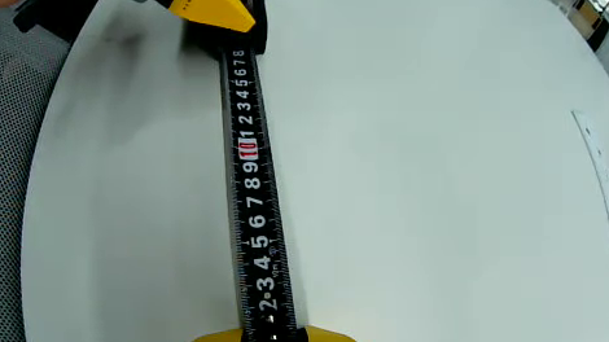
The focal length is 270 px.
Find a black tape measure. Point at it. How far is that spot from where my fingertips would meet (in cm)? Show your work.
Where the fingertips would meet: at (284, 317), depth ≈ 12.5 cm
Black tape measure: at (262, 270), depth ≈ 11.5 cm
Ahead = object depth − fingertip depth = 11.5 − 12.5 = -1.0 cm
Right of the fingertips ≈ -1.0 cm
Down from the fingertips ≈ -2.8 cm
Total distance = √(ahead² + right² + down²) = √((-1.0)² + (-1.0)² + (-2.8)²) = 3.1 cm
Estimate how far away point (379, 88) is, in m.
0.164
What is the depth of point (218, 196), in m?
0.146
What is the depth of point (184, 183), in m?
0.150
